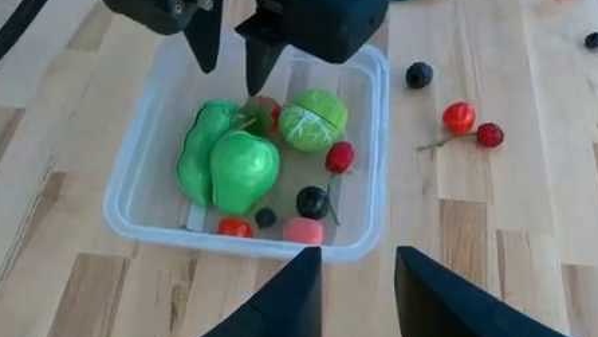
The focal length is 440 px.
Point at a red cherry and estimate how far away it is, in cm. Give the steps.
Pixel: (339, 156)
Opposite edges: (332, 172), (347, 142)
Apparent size = √((347 − 332)² + (172 − 142)²) = 34 px
Physical size ≈ 2.6 cm
Depth = focal length × physical size / apparent size = 440 × 2.6 / 34 = 33.6 cm
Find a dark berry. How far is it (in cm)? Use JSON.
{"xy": [420, 73], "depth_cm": 38.3}
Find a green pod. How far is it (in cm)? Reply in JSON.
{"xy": [217, 110], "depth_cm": 34.7}
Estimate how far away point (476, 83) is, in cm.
40.4
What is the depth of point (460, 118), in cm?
36.1
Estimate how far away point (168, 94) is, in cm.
38.1
